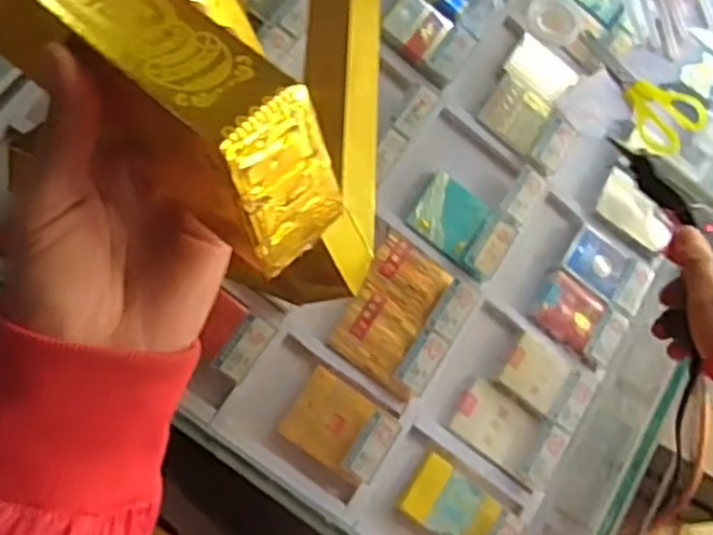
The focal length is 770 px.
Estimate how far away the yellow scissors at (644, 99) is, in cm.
63.5
